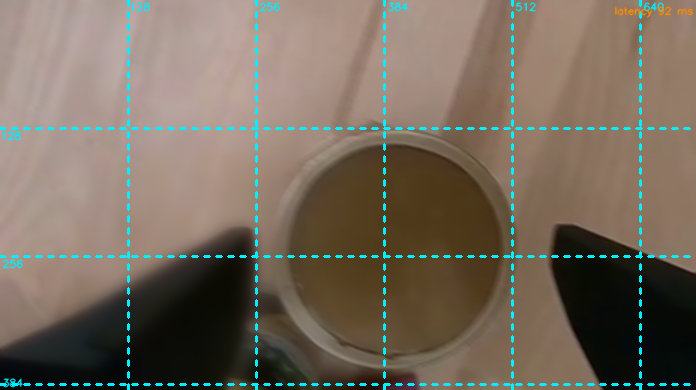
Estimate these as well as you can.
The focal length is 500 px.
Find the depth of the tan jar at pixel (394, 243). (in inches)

4.7

